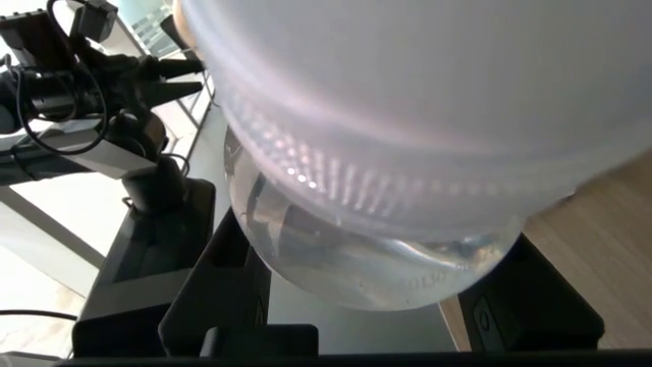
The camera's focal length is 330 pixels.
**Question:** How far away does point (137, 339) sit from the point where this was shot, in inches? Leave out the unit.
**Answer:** 16.0

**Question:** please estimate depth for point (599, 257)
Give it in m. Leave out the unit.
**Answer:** 0.373

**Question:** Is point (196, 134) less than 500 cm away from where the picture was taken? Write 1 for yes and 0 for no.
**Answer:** 1

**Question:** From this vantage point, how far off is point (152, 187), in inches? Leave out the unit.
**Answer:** 19.3

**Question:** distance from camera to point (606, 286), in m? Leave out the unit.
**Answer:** 0.349

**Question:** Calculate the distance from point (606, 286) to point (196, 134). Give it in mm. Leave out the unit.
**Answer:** 3499

